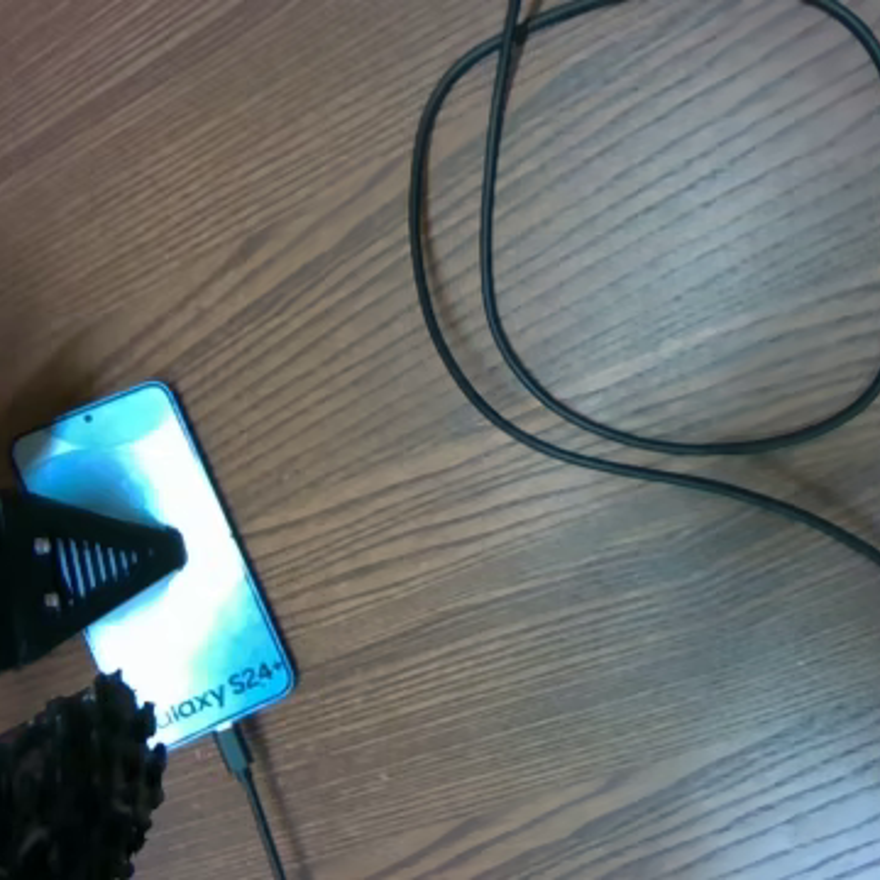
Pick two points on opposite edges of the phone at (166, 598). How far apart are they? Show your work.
Actual size ≈ 16.5 cm
Opposite edges: (84, 409), (222, 725)
Size in the image = sqrt((222 - 84)^2 + (725 - 409)^2) = 345 px
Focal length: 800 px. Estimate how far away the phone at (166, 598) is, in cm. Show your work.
Depth = focal length * actual size / size in the image = 800 * 16.5 / 345 = 38.3 cm
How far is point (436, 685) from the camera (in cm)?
36.0
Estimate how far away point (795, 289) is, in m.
0.311
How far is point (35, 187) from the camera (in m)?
0.382
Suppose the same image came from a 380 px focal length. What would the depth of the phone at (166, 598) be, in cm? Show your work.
Depth = focal length * actual size / size in the image = 380 * 16.5 / 345 = 18.2 cm
